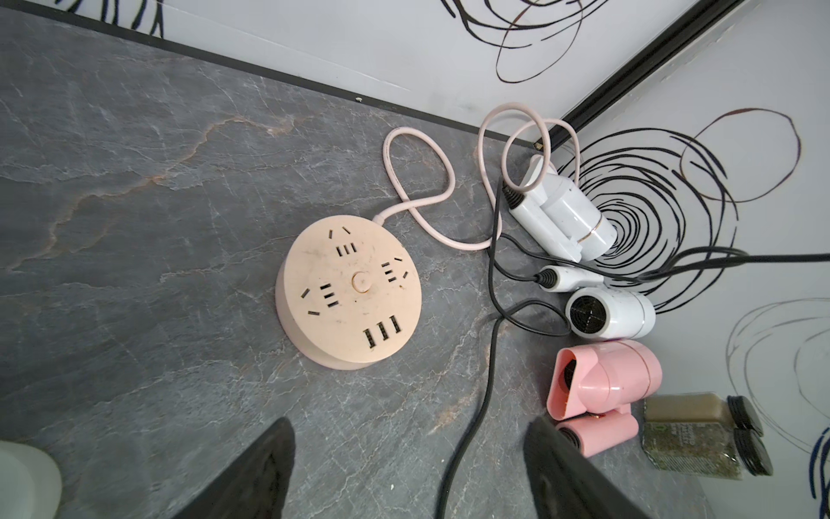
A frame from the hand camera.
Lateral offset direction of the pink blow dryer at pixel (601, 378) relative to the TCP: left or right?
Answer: right
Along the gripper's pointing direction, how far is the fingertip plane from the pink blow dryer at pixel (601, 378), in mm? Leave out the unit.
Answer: 150
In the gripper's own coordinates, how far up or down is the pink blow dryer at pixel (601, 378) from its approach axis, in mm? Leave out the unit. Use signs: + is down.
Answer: 143
